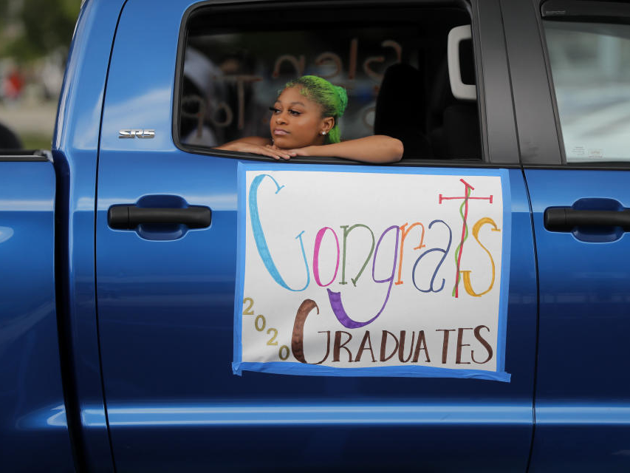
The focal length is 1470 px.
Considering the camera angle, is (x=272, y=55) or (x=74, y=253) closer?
(x=74, y=253)

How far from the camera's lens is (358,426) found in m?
3.67

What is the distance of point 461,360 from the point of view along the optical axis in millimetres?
3700

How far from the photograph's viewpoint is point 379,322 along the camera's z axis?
12.0 ft

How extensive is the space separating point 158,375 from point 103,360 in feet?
0.46

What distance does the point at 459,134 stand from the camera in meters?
4.48

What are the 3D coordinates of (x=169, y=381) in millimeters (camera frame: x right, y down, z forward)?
(-360, 359, 3641)

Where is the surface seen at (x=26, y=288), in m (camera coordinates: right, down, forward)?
(-0.69, 0.12, 3.50)

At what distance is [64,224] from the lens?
11.8ft

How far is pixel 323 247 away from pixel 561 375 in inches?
27.1

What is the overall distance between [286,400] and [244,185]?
551 mm

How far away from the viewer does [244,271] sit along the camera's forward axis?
3591mm

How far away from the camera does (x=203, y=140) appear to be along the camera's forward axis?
6932mm

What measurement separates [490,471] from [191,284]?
3.07 feet

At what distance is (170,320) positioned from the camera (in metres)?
3.59

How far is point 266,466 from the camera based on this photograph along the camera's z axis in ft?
12.4

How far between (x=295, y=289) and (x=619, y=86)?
1.31 meters

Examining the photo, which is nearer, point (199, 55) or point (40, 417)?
point (40, 417)

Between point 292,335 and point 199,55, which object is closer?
point 292,335

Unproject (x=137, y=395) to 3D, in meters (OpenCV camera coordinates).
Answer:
(-0.44, 0.39, 3.65)

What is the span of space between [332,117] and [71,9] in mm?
37187
